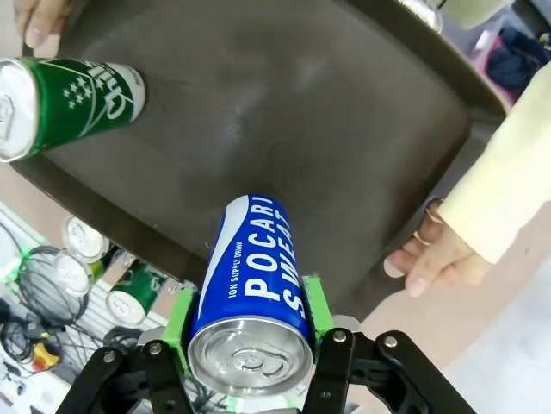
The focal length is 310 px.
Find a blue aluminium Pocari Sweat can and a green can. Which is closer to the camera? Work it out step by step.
Blue aluminium Pocari Sweat can: at (250, 349), depth ≈ 10.7 cm
Green can: at (131, 299), depth ≈ 30.2 cm
Compare the depths: 10.7 < 30.2
Closer: blue aluminium Pocari Sweat can
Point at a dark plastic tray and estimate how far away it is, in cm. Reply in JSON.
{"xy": [331, 108], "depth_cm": 23.1}
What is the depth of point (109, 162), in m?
0.248
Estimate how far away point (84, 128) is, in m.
0.150
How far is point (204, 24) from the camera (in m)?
0.205
